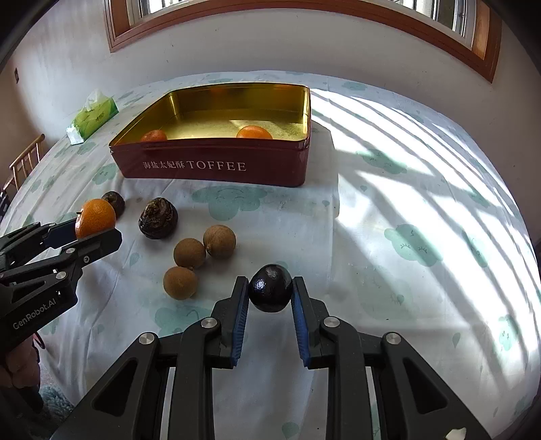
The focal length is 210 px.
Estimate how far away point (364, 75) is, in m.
0.48
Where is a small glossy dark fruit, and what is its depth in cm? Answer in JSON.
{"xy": [271, 288], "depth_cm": 10.6}
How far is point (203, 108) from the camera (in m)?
0.30
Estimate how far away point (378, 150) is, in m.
0.24
